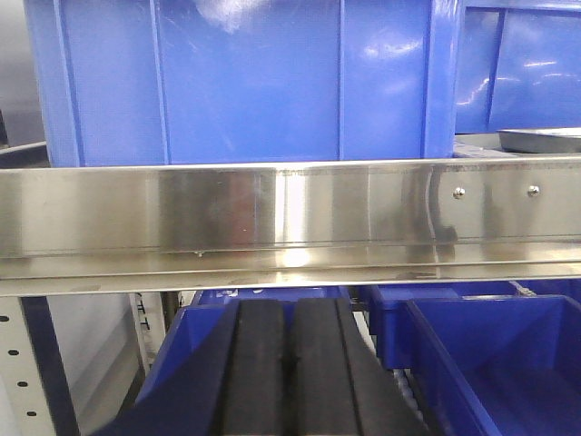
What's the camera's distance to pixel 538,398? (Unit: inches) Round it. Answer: 35
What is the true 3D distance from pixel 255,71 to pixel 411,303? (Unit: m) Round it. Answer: 0.72
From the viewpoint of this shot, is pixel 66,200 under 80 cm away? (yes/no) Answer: Yes.
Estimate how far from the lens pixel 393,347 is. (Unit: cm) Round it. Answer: 93
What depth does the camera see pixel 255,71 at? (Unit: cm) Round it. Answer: 36
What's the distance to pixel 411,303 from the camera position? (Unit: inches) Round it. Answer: 37
